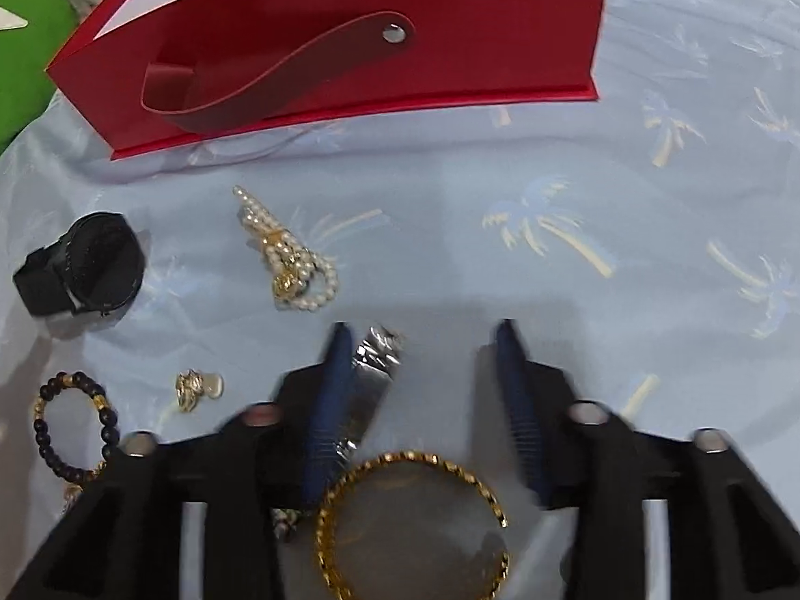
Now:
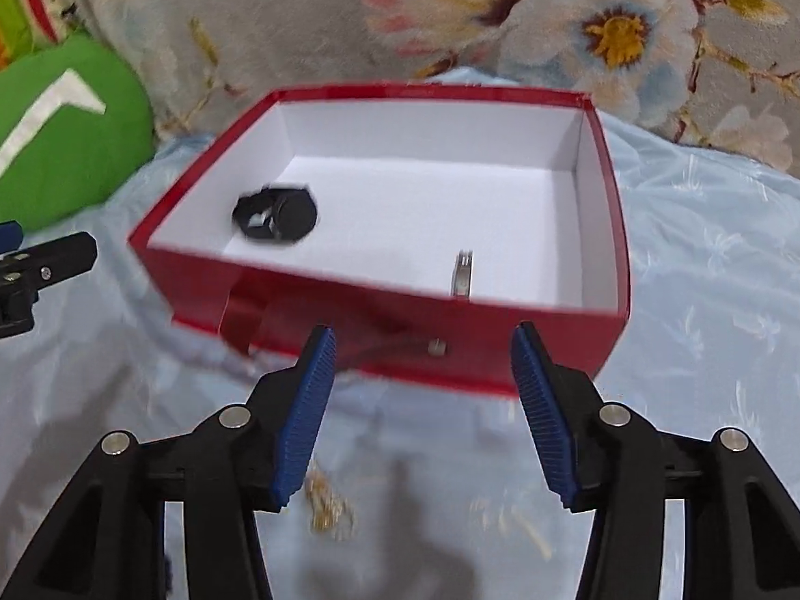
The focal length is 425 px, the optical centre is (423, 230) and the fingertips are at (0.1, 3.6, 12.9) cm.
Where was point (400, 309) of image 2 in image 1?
out of view
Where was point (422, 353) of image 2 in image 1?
[380, 46]
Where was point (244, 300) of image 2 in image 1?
[170, 65]
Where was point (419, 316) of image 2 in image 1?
out of view
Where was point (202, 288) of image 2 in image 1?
[125, 81]
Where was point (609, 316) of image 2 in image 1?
out of view
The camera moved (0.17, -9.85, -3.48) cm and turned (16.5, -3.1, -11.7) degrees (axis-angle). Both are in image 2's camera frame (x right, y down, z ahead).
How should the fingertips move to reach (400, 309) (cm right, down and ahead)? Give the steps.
Same point in image 1: out of view, so can't triangulate
Depth by eye ≈ 21.2 cm
Right of the camera = (x - centre x) * depth / focal length = (400 - 423) * 21.2 / 425 = -1.1 cm
Down from the camera = (y - centre y) * depth / focal length = (309 - 230) * 21.2 / 425 = 3.9 cm
Offset = (right, down, depth) - fingertips = (-1.1, 3.9, 21.2) - (0.1, 3.6, 12.9) = (-1.2, 0.3, 8.3) cm
Between the fingers? no
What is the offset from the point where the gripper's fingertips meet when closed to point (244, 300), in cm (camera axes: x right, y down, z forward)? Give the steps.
Same point in image 1: (170, 65)
Lens distortion: too large to triangulate
Depth by eye ≈ 24.1 cm
Right of the camera ≈ -10.9 cm
Down from the camera ≈ 4.3 cm
Offset = (right, down, depth) - fingertips = (-10.9, 4.3, 24.1) - (0.1, 3.6, 12.9) = (-11.0, 0.7, 11.2) cm
Between the fingers? no
